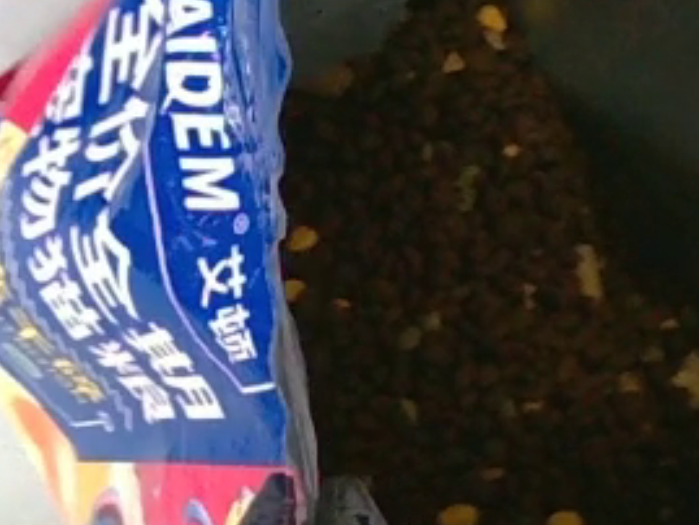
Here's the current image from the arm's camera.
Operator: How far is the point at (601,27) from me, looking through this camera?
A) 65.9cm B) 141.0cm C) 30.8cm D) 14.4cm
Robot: C) 30.8cm
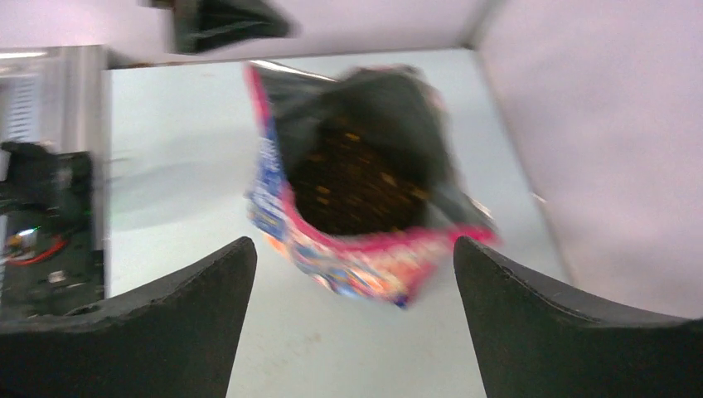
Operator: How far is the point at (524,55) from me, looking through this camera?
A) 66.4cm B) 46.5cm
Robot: A) 66.4cm
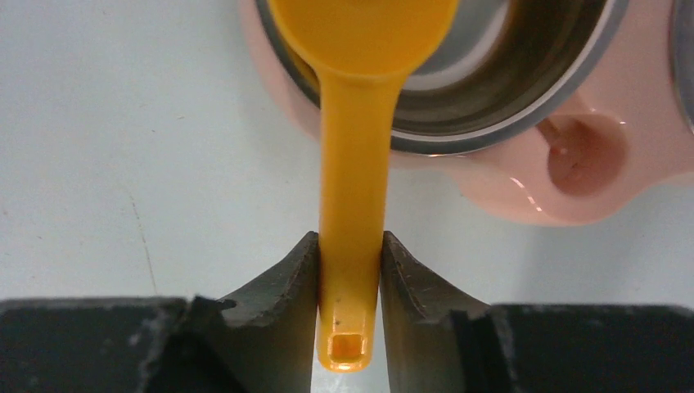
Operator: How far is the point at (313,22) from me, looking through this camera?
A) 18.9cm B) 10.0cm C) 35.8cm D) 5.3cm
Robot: B) 10.0cm
